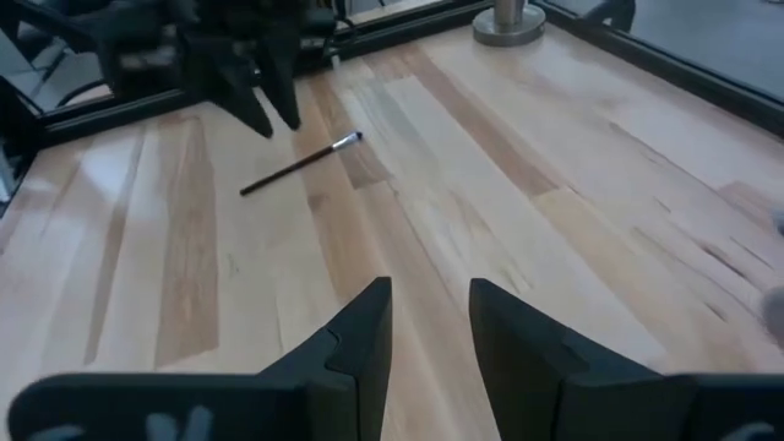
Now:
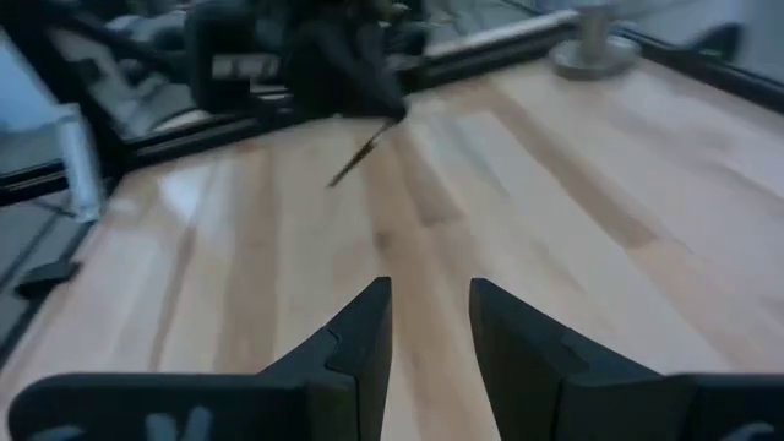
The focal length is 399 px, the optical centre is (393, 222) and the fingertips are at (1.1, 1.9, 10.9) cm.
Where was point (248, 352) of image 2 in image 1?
[191, 324]
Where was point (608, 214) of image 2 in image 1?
[518, 168]
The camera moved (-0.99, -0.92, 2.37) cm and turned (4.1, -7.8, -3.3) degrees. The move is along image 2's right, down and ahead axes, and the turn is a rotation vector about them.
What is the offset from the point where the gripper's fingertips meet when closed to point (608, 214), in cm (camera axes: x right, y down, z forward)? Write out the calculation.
Match in image 1: (518, 168)
Lens distortion: small
With the camera's turn undone = (518, 168) rotated by (-4.1, 7.8, 3.3) degrees = (582, 204)
Shift in x = 582 - 608 = -26 px
Pixels from centre = 582 - 393 = 189 px
Depth = (focal length · move right - pixels from centre · move ahead) / shift = (399 · (-0.99) - 189 · 2.37) / (-26) = (-395.01 - 447.93) / (-26) = -842.94 / (-26) = 32.4 cm
Right of the camera = (x - centre x) · depth / focal length = (608 - 393) · 32.4 / 399 = 17.5 cm
Down from the camera = (y - centre y) · depth / focal length = (214 - 222) · 32.4 / 399 = -0.6 cm
From the fingertips = (right, down, depth) - fingertips = (17.5, -0.6, 32.4) - (1.1, 1.9, 10.9) = (16.4, -2.5, 21.5) cm
Between the fingers? no
